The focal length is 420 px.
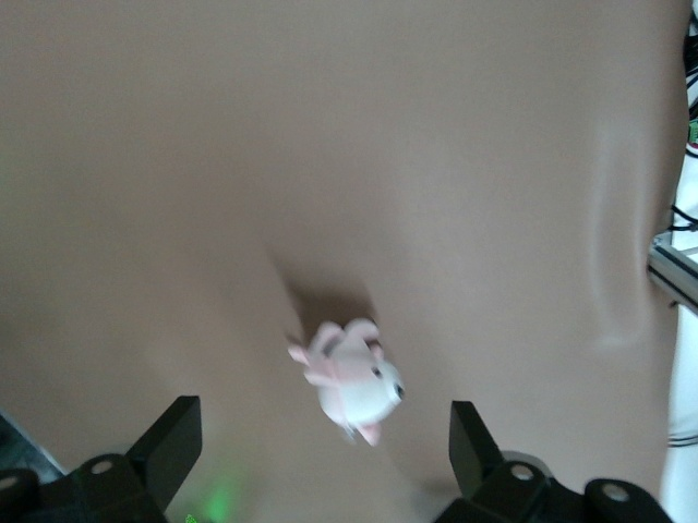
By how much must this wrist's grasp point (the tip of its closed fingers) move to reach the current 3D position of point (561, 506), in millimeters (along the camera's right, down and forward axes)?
(60, -5, -65)

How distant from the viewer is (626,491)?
9.4cm

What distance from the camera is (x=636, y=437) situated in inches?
31.63

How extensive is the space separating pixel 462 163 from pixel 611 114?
185mm

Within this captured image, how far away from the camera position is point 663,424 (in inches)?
30.87

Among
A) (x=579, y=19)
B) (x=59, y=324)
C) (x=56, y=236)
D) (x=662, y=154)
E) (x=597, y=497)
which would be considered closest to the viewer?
(x=597, y=497)

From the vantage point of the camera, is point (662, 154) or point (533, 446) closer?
point (662, 154)

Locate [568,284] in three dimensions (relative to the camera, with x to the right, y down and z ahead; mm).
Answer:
(326, 28, 633)

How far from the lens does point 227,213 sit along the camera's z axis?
1.914ft

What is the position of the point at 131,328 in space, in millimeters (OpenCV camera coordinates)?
(-359, 102, 684)

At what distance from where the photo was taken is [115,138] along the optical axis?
0.534 meters

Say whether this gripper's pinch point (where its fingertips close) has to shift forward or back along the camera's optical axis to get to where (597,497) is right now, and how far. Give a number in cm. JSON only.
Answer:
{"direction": "back", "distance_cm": 7.0}

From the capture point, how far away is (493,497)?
0.095 m

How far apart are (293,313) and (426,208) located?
0.863ft

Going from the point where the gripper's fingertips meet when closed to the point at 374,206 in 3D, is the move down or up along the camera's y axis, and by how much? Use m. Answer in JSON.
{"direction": "up", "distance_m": 0.144}

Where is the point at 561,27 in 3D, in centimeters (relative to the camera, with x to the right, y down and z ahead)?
(23.4, -26.7, 46.8)

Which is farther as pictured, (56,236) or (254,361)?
(254,361)

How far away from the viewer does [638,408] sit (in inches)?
30.02

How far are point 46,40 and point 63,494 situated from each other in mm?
564

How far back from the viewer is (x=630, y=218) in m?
0.580

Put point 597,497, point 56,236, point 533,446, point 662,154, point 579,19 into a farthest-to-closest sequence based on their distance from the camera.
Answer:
point 533,446 > point 56,236 > point 662,154 > point 579,19 > point 597,497

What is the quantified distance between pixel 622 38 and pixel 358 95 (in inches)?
11.95

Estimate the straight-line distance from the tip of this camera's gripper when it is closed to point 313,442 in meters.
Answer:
0.718

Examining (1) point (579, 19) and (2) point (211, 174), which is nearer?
(1) point (579, 19)

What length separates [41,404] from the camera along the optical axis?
2.549ft

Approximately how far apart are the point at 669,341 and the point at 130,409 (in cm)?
94.4

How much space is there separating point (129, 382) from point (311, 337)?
0.345 meters
